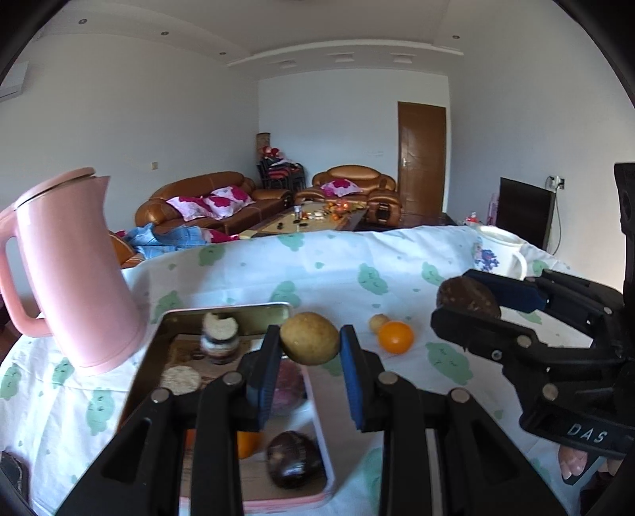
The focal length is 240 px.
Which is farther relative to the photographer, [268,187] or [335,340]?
[268,187]

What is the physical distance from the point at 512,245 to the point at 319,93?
4.56 metres

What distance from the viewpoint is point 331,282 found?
377 millimetres

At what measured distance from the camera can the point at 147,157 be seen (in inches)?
80.33

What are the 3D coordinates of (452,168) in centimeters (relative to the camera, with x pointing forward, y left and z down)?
(336.1, -243.6, -177.4)

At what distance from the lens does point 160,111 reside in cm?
200.5

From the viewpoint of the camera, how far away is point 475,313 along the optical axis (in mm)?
89

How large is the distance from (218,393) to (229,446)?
0.02 meters

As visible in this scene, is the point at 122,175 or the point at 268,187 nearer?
the point at 122,175

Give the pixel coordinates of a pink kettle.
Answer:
[75,270]

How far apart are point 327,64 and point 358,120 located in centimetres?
124.7

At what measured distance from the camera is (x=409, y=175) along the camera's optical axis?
12.459 ft

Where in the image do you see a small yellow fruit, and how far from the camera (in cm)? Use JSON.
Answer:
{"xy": [379, 322], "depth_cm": 26.8}

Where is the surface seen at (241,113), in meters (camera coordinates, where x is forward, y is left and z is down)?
(3.469, 1.200, -2.772)

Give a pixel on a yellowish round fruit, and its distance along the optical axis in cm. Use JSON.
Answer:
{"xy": [310, 338], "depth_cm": 10.5}

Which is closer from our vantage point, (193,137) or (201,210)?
(201,210)

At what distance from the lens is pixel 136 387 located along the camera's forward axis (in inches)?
5.78

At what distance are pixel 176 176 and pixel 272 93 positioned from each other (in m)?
2.72

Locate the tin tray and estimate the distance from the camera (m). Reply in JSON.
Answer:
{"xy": [228, 314], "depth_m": 0.255}

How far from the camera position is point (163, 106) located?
201.3 cm

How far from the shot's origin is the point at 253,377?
3.12 inches

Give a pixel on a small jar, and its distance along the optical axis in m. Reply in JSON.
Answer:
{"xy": [220, 337], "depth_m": 0.220}
